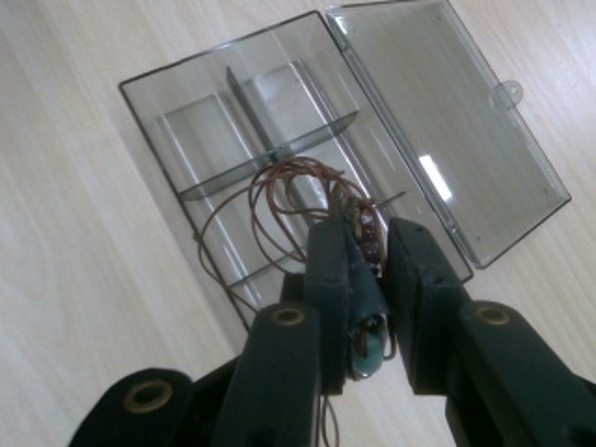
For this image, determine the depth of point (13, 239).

I'd say 24.1 cm.

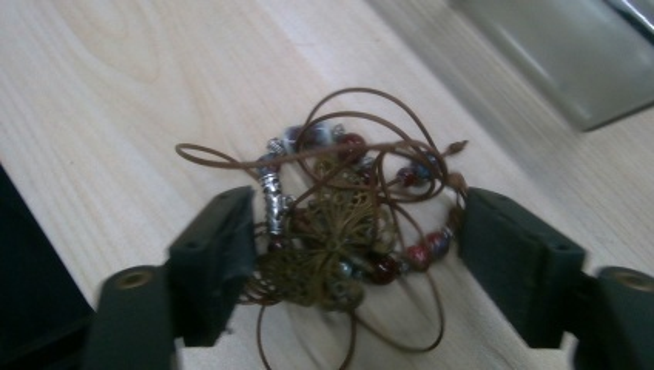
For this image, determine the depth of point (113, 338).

I'd say 5.1 cm.

